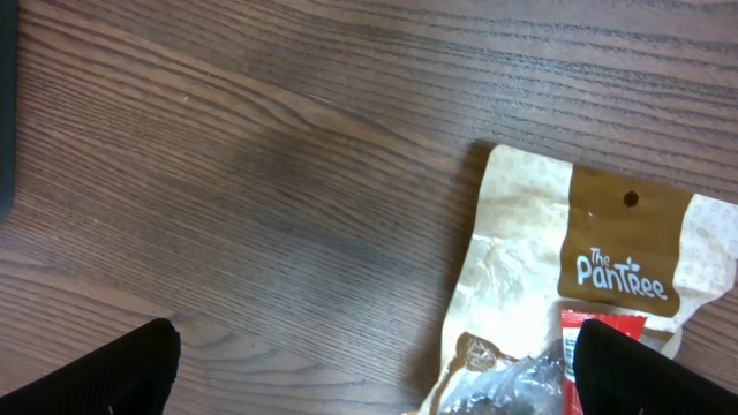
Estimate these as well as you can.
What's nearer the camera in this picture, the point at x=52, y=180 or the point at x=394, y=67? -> The nearer one is the point at x=394, y=67.
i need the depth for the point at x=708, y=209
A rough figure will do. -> About 20 cm from the camera.
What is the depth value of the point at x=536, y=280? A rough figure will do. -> The camera is 21 cm from the point at x=536, y=280.
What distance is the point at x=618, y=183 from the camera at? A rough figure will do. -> About 20 cm.
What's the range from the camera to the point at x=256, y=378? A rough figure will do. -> About 26 cm from the camera.
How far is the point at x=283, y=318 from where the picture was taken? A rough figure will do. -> Looks like 24 cm.
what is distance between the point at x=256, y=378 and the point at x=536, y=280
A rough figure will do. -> Close to 20 cm.
